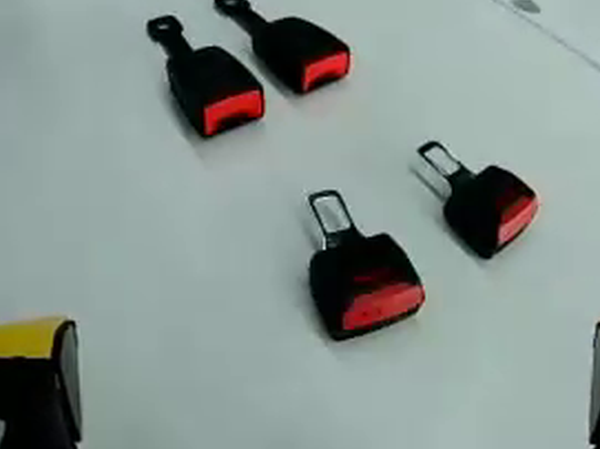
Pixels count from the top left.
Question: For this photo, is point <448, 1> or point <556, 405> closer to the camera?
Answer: point <556, 405>

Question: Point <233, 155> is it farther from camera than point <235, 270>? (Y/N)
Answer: Y

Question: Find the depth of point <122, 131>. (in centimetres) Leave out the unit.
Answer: 31.2

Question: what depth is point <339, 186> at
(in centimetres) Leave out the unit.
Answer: 30.7

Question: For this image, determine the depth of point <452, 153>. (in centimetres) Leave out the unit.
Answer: 33.6

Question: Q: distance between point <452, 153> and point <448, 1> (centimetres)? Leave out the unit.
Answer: 26.1

